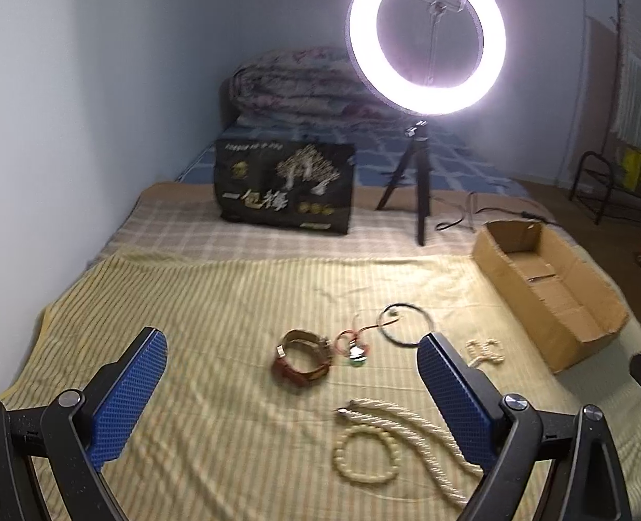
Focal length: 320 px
distance from camera to point (69, 134) (mm): 335
estimated 3D distance, point (473, 168) to point (271, 95) (mm): 777
point (98, 124) camera depth (mm): 404
estimated depth of point (473, 168) (mm): 944
point (353, 139) camera range (mm): 1067
